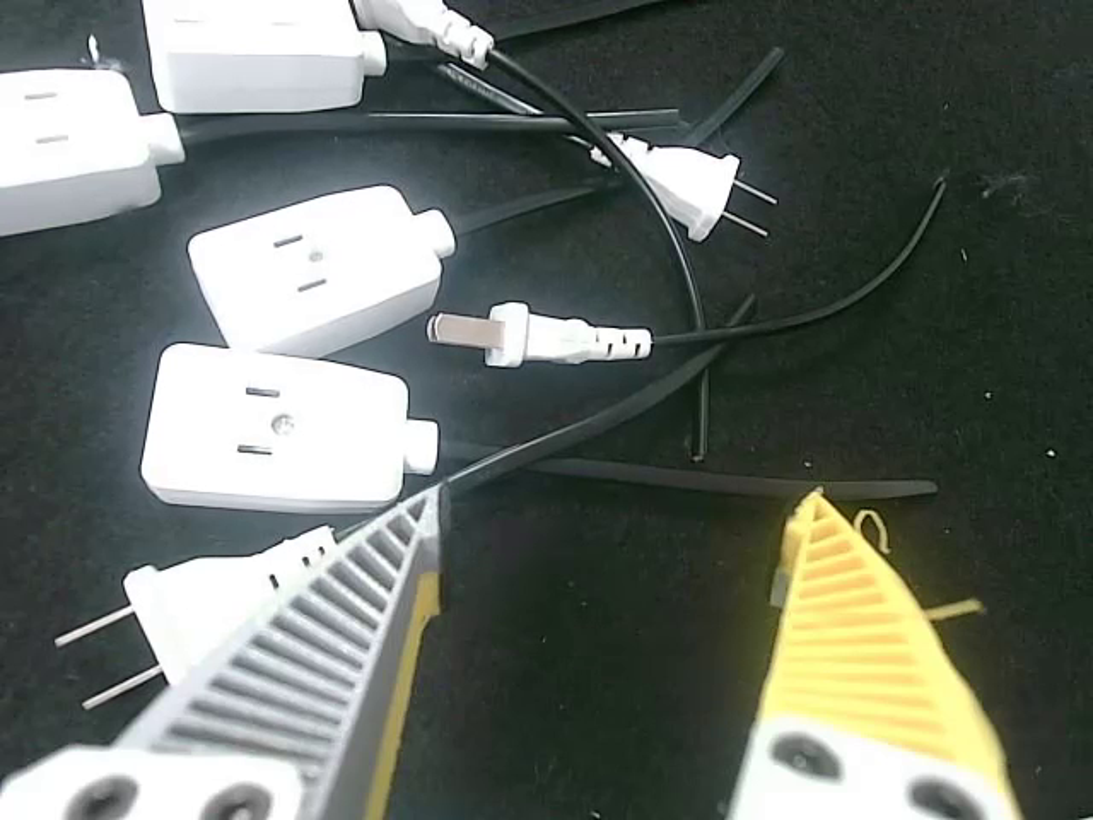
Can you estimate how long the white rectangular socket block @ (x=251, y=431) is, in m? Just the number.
0.056
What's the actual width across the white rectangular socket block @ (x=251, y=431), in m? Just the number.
0.031
